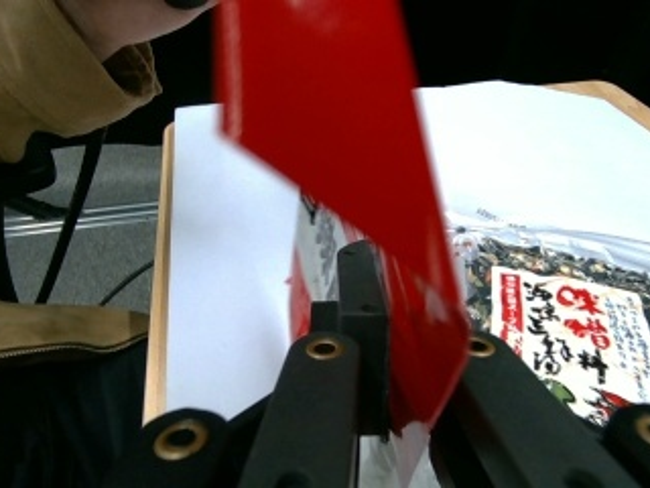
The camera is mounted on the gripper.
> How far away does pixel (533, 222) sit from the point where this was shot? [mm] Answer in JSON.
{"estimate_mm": 365}
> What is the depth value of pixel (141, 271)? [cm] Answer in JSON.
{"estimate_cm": 118}
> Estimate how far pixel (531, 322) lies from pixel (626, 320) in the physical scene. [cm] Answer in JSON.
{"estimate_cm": 6}
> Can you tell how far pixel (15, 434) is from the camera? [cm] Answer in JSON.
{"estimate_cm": 29}
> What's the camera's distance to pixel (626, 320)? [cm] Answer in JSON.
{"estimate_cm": 28}
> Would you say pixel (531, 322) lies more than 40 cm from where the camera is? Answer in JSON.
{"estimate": false}
